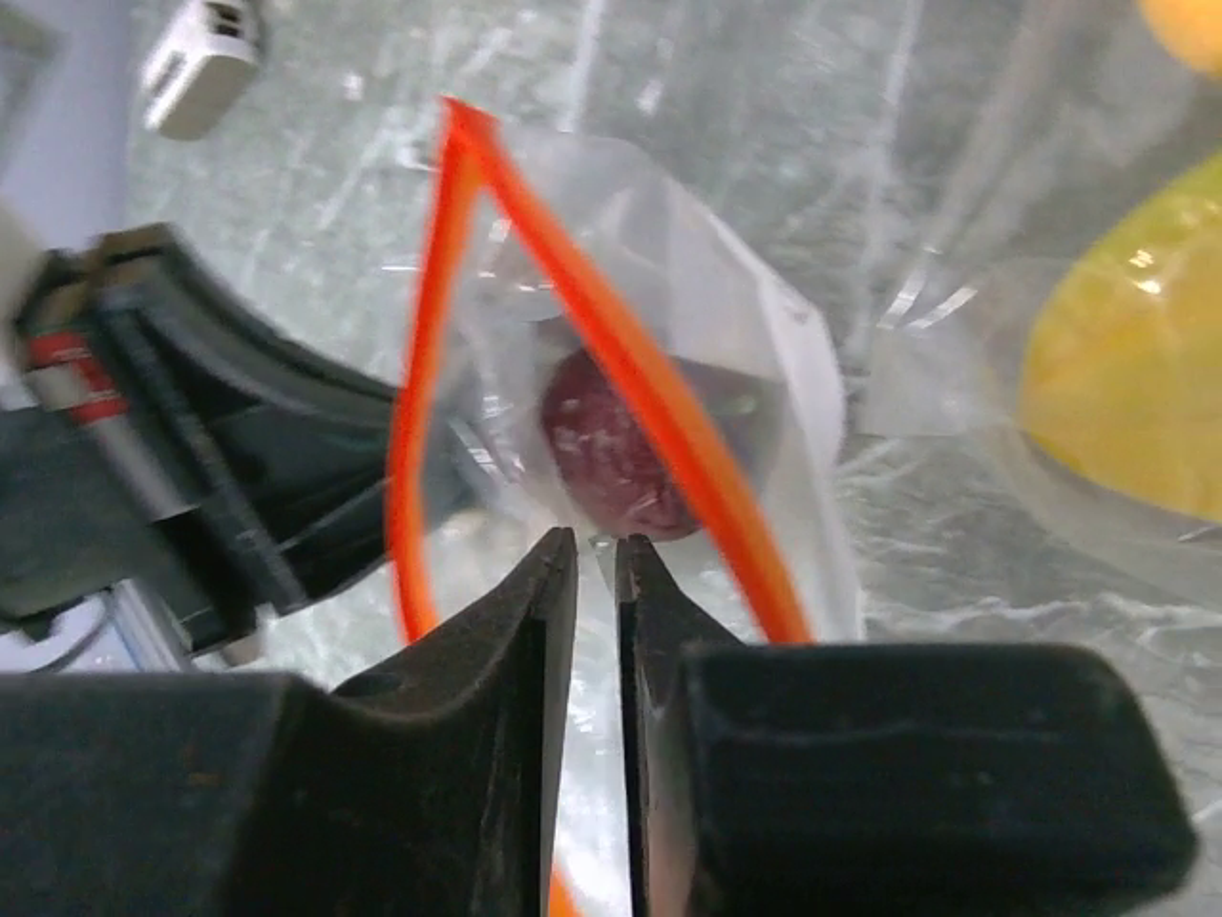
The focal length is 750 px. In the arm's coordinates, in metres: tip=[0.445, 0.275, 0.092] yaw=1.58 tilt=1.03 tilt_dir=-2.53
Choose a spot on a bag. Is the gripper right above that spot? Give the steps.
Bag: at (631, 377)
Spot straight below the gripper: (692, 519)
Error right in the picture ≈ 0.025 m, after correcting for the viewing angle (in raw pixels, the point is left of the landing spot)
Error up in the picture ≈ 0.032 m
Picture right, in the arm's axes = (cos(yaw), sin(yaw)) = (cos(1.58), sin(1.58)) = (-0.009, 1.000)
Picture up, in the arm's axes = (-sin(yaw), cos(yaw)) = (-1.000, -0.009)
Move = error right × picture right + error up × picture up = 0.025 × (-0.009, 1.000) + 0.032 × (-1.000, -0.009) = (-0.032, 0.025) m
Goal = tip + move = (0.445, 0.275) + (-0.032, 0.025) = (0.413, 0.300) m
Distance to move = √((-0.032)² + 0.025²) = 0.041 m
Lined up (within 0.02 m)? 0.041 ≥ 0.02, so no
